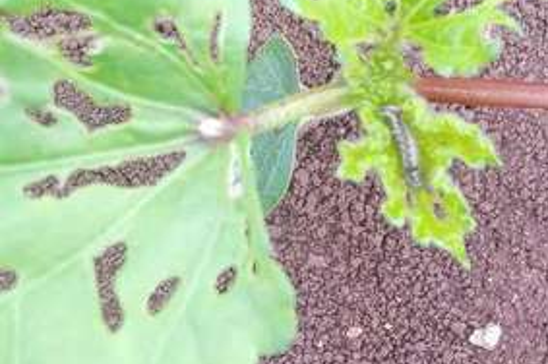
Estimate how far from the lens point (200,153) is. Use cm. Roughly 27.6 centimetres.
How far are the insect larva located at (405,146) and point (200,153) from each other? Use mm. Straight line: 28 millimetres.
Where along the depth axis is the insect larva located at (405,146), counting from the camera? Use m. 0.274 metres.
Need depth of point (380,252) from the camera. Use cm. I'd say 35.8 centimetres.
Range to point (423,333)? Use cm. Looks like 36.0 centimetres.
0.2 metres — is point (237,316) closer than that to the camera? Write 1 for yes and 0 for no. 0
